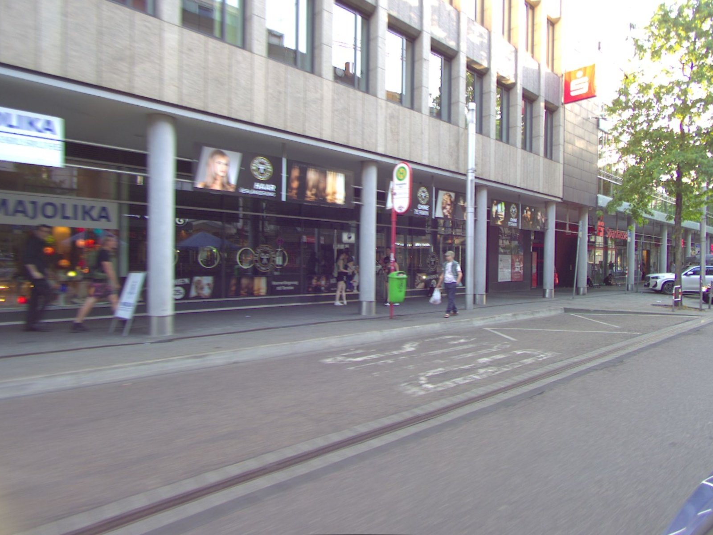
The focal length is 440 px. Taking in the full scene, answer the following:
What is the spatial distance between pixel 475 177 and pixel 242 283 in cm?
749

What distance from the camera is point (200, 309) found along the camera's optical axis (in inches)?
459

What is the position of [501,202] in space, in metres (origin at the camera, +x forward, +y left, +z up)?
(15.47, -5.10, 2.20)

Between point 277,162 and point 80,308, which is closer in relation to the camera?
point 80,308

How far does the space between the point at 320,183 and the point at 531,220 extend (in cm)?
1001

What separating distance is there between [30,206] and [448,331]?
9.15m

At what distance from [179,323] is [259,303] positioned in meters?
3.78

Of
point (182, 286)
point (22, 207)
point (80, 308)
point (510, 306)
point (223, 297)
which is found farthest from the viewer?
point (510, 306)

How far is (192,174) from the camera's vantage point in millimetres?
8402

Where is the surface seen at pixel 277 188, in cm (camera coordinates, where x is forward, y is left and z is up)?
(955, 171, 165)

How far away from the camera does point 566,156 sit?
58.9ft

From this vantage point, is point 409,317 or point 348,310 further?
point 348,310

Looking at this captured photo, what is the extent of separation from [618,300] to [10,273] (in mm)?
19121

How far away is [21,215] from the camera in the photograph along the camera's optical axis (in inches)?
362

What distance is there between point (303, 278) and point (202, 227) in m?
6.38

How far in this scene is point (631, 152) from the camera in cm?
1668

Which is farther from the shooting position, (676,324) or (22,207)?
(676,324)

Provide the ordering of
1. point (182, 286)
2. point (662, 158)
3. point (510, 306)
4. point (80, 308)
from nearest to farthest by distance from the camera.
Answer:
point (80, 308) < point (182, 286) < point (510, 306) < point (662, 158)

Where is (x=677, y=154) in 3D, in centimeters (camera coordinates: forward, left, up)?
(1457, -1069, 360)

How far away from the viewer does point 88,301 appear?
8.31 metres

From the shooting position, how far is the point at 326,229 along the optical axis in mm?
21185

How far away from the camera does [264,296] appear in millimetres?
12903

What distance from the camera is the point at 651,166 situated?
595 inches
